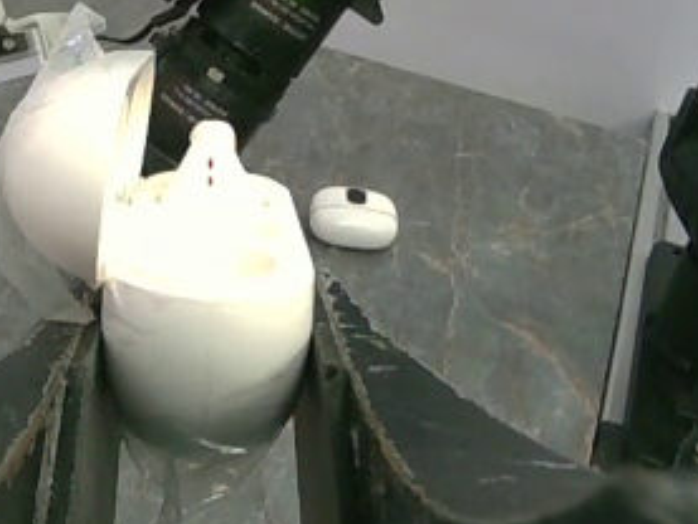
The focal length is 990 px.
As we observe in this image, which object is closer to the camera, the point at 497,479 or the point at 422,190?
the point at 497,479

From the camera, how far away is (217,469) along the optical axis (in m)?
0.115

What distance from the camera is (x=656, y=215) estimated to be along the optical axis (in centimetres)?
69.7

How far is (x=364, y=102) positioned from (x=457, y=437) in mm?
685

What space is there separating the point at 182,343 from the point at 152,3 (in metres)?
0.789

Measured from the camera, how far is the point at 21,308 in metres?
0.512

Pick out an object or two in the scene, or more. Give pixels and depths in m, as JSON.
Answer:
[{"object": "case", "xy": [205, 303], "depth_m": 0.101}]

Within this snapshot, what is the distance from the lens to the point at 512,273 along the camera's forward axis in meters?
0.615

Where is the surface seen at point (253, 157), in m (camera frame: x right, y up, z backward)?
(-0.066, 0.072, -0.671)

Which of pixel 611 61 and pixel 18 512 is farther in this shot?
pixel 611 61

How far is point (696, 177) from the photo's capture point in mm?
491

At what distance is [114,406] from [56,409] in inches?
0.95

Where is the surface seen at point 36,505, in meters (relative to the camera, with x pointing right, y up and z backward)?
(-0.023, -0.018, -0.072)

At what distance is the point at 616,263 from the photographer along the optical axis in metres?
0.645

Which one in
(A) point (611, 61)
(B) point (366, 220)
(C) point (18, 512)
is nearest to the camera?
(C) point (18, 512)

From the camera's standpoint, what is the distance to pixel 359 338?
0.374 ft

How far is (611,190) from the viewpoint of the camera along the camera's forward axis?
71.4 cm

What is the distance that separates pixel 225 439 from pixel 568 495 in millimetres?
49
